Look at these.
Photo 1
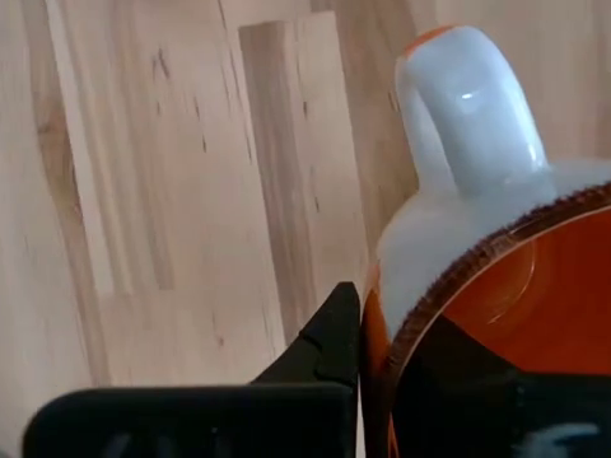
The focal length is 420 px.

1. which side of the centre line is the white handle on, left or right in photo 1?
right
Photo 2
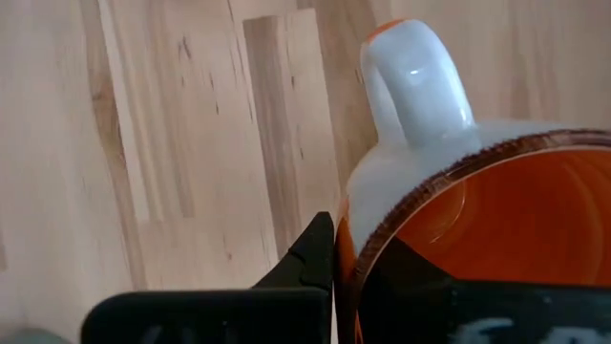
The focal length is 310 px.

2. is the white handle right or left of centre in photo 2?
right
